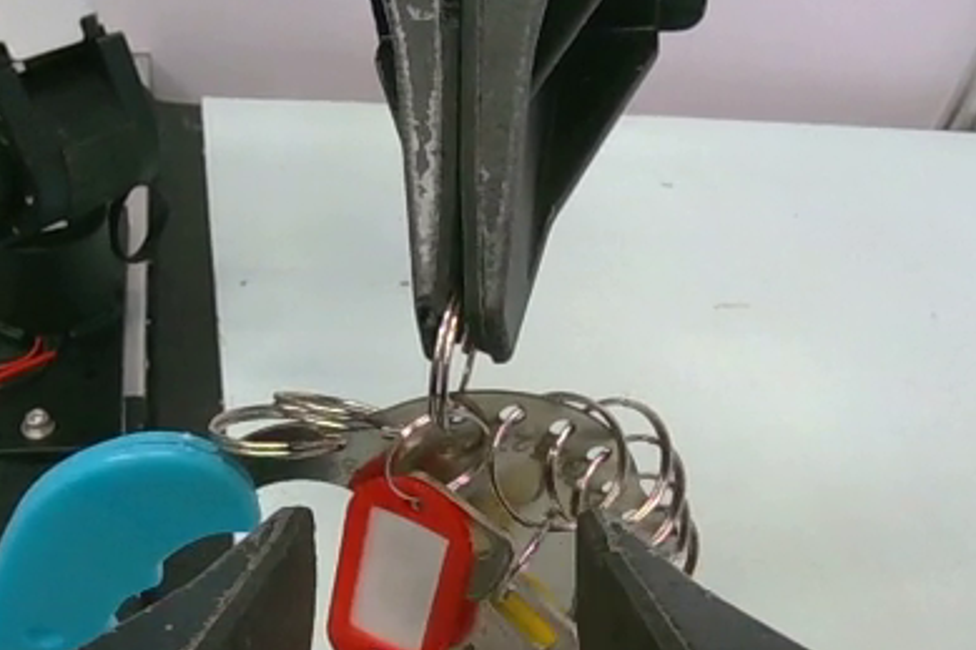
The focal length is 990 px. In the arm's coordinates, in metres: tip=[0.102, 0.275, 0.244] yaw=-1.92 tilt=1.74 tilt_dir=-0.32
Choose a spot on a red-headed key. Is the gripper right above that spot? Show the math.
Red-headed key: pixel (397, 613)
Where the gripper would land: (430, 583)
Offset right in the picture ≈ -0.004 m
Offset up in the picture ≈ 0.001 m
Picture right, in the arm's axes = (cos(yaw), sin(yaw)) = (cos(-1.92), sin(-1.92)) = (-0.342, -0.940)
Picture up, in the arm's axes = (-sin(yaw), cos(yaw)) = (0.940, -0.342)
Move = offset right * picture right + offset up * picture up = -0.004 * (-0.342, -0.940) + 0.001 * (0.940, -0.342) = (0.002, 0.003) m
Goal = tip + move = (0.102, 0.275) + (0.002, 0.003) = (0.104, 0.278) m
Length of the move = sqrt(0.002^2 + 0.003^2) = 0.004 m
Lined up (within 0.02 m)? 0.004 < 0.02, so yes
